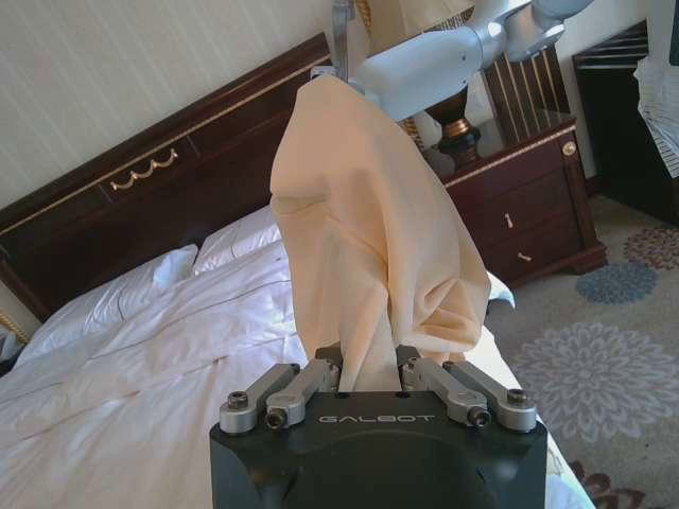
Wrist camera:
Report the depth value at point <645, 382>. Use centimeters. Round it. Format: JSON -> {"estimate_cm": 117}
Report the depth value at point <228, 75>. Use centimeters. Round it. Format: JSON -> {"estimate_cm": 178}
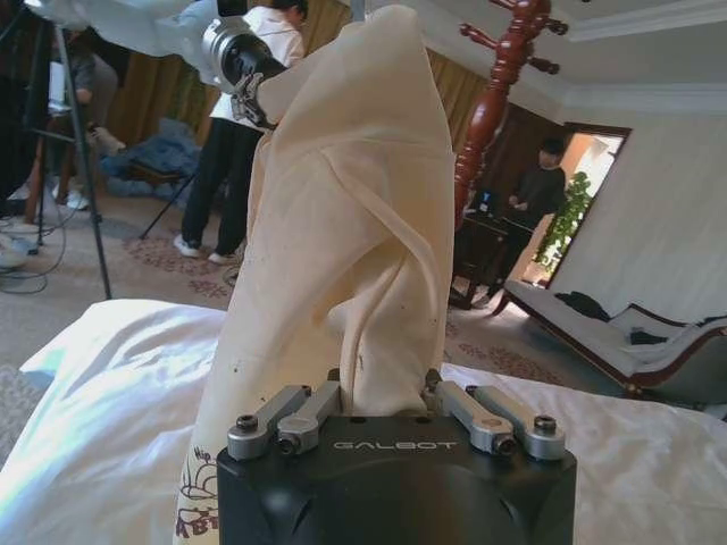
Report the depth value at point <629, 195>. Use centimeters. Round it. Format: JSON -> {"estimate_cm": 409}
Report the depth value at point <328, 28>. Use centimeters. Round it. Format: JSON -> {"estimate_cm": 469}
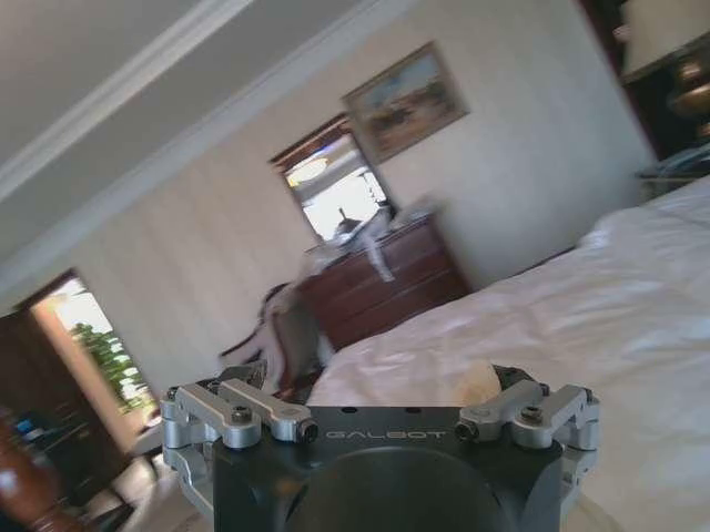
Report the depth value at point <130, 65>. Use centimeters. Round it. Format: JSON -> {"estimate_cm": 263}
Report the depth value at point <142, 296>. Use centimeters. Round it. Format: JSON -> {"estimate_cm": 415}
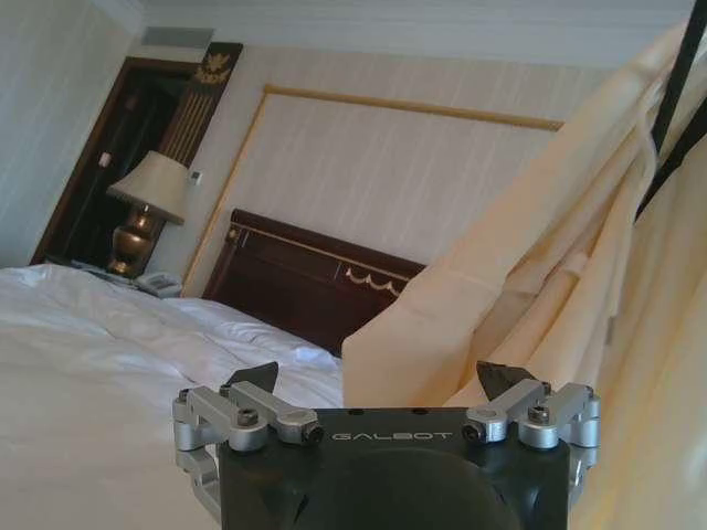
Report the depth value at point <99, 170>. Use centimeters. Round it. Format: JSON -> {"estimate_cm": 335}
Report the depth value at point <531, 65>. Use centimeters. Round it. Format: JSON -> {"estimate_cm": 206}
